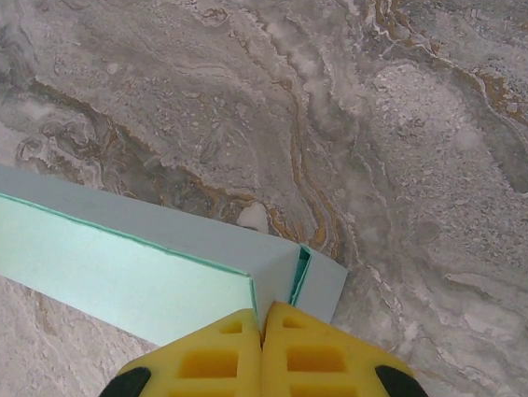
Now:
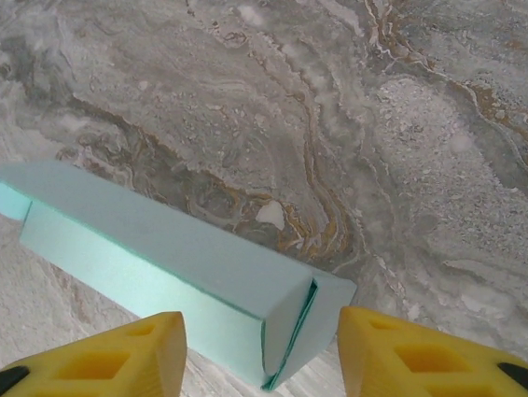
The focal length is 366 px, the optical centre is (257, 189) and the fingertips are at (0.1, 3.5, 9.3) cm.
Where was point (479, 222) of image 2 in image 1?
[485, 231]
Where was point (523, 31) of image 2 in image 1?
out of view
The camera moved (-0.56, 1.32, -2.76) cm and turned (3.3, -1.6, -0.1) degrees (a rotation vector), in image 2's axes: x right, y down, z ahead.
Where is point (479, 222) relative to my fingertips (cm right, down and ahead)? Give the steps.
Same point in image 1: (485, 231)
Lens distortion: small
With the camera's turn undone = (485, 231) rotated by (-3.3, 1.6, 0.1) degrees = (501, 254)
Parallax in y = 254 − 222 = 32 px
Pixels from centre = 254 − 189 = 65 px
Depth = (focal length × move down − pixels from centre × move ahead) ÷ parallax = (366 × 1.32 − 65 × (-2.76)) ÷ 32 = (483.12 − (-179.4)) ÷ 32 = 662.52 ÷ 32 = 20.7 cm
Right of the camera = (x − centre x) × depth ÷ focal length = (479 − 257) × 20.7 ÷ 366 = 12.6 cm
Down from the camera = (y − centre y) × depth ÷ focal length = (222 − 189) × 20.7 ÷ 366 = 1.9 cm
From the fingertips = (right, down, depth) − fingertips = (12.6, 1.9, 20.7) − (0.1, 3.5, 9.3) = (12.5, -1.6, 11.4) cm
Would the fingertips close on that exact spot? no
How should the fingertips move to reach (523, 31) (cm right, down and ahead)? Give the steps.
Same point in image 1: out of view, so can't triangulate
Estimated depth ≈ 23.0 cm
Right of the camera ≈ 17.0 cm
Down from the camera ≈ -10.1 cm
From the fingertips = (right, down, depth) − fingertips = (17.0, -10.1, 23.0) − (0.1, 3.5, 9.3) = (16.9, -13.6, 13.7) cm
Would the fingertips close on that exact spot? no
